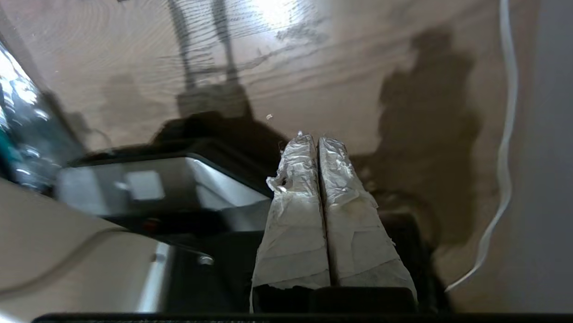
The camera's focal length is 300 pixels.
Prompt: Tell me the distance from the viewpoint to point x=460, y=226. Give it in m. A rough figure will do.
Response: 0.73 m.

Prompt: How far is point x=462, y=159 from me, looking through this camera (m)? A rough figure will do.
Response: 0.65 m.

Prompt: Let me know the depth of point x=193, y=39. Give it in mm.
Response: 614 mm.

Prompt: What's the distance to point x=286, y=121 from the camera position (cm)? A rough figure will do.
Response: 66 cm.

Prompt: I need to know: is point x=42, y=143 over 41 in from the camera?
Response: Nope.

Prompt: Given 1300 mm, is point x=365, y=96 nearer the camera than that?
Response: Yep.

